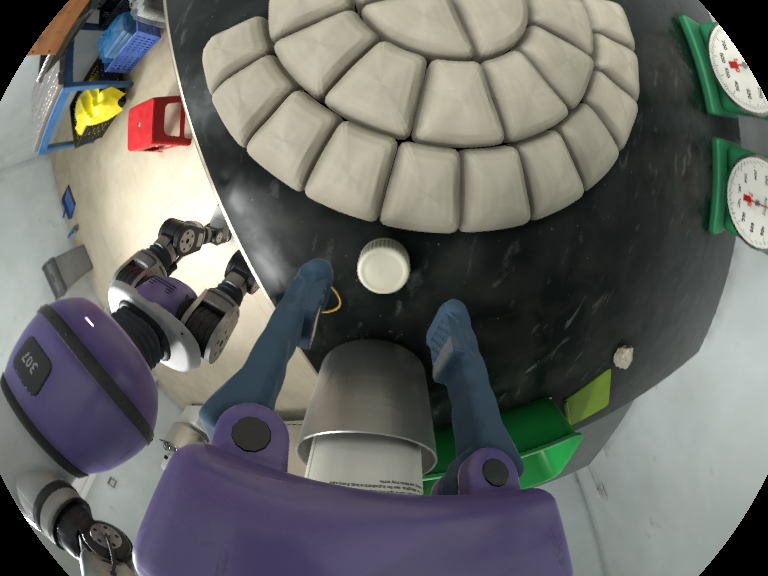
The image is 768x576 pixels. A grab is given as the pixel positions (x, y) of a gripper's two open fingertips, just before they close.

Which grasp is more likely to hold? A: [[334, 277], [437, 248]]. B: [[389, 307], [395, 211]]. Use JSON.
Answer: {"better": "A", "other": "blocked"}

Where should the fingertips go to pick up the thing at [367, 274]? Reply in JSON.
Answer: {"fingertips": [[344, 259], [422, 266]]}

